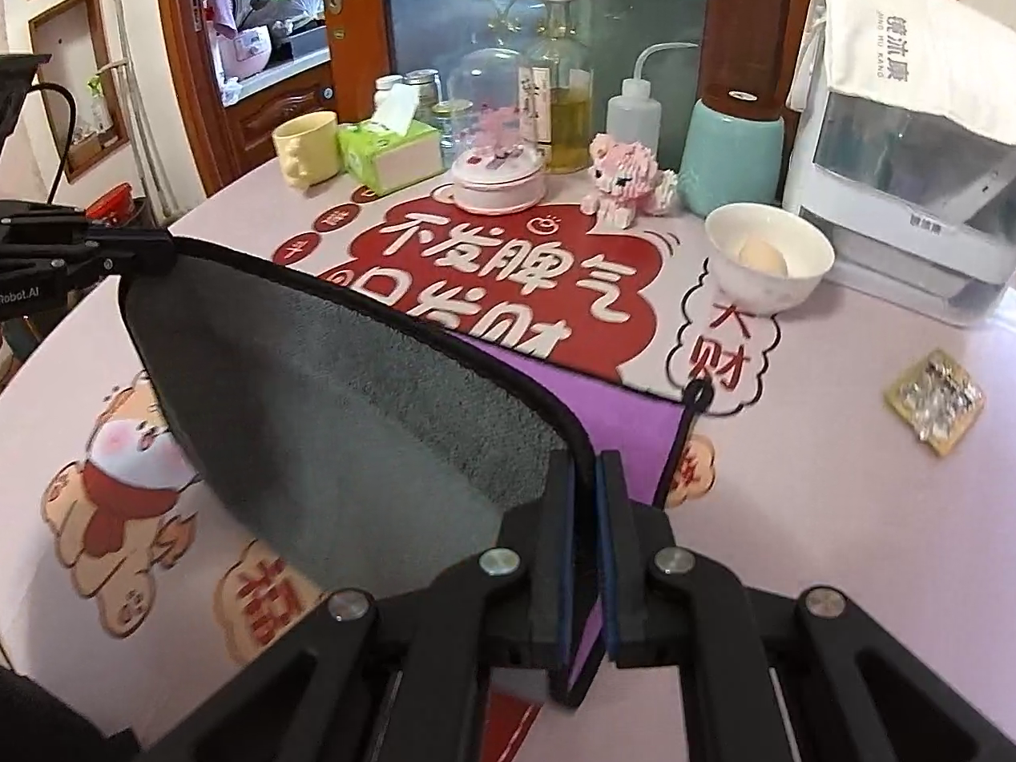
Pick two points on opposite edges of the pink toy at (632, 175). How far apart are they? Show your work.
Actual size: about 8.9 cm
Endpoints: (624, 228), (638, 143)
Size in pixels = sqrt((638 - 624)^2 + (228 - 143)^2) = 86 px
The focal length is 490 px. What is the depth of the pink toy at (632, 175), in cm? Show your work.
Distance = focal length * actual size / size in pixels = 490 * 8.9 / 86 = 50.7 cm
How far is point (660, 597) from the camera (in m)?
0.072
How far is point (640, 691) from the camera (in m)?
0.200
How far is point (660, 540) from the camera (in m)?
0.085
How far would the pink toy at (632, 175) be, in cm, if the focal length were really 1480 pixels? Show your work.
Distance = focal length * actual size / size in pixels = 1480 * 8.9 / 86 = 153.2 cm
